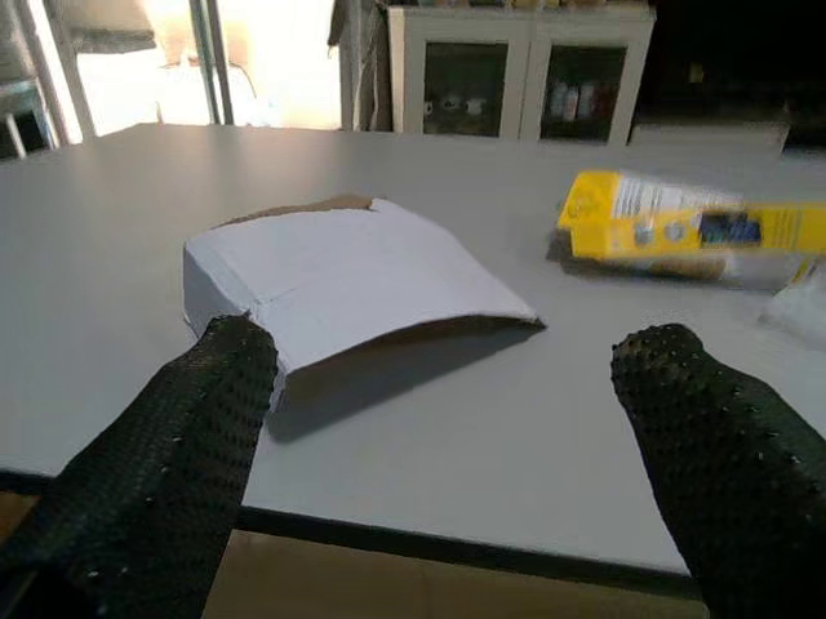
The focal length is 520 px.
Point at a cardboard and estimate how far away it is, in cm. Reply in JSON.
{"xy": [337, 274], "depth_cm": 25.3}
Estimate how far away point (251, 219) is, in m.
0.306
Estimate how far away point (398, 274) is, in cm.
25.8
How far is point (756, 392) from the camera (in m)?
0.072
